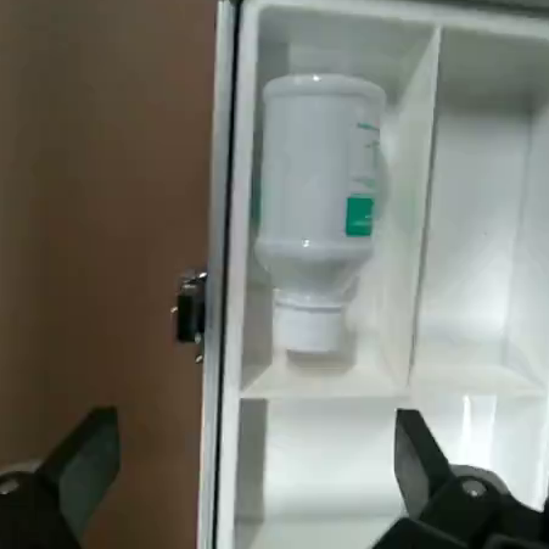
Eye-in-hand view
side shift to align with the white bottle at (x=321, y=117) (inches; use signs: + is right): 0.8
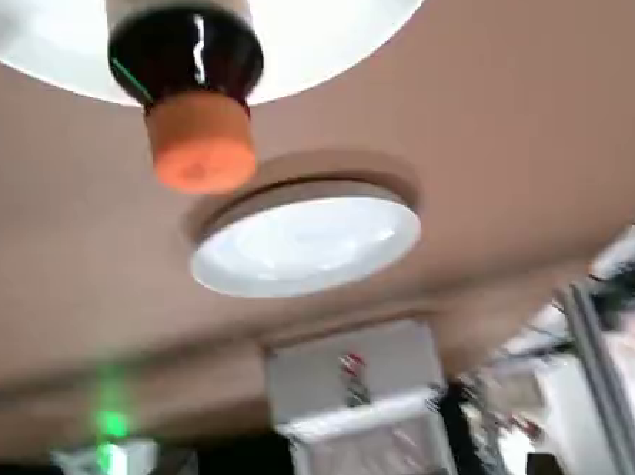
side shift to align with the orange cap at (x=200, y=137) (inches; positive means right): -1.6
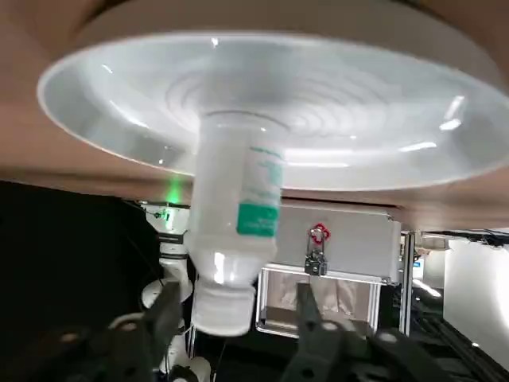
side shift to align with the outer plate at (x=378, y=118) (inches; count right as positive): 2.4
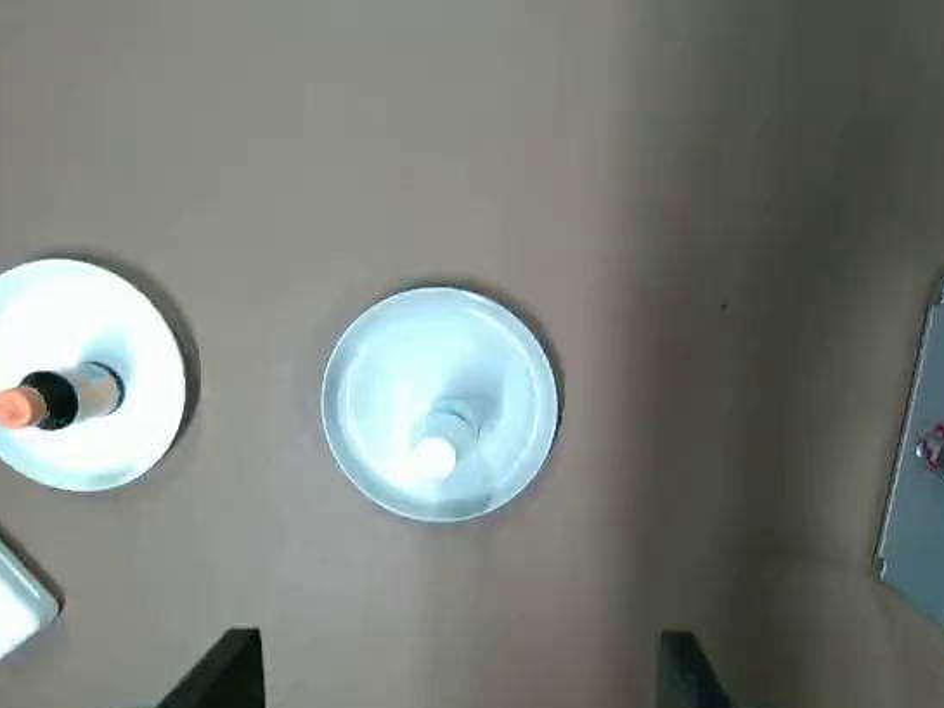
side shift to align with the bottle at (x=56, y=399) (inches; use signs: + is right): -12.3
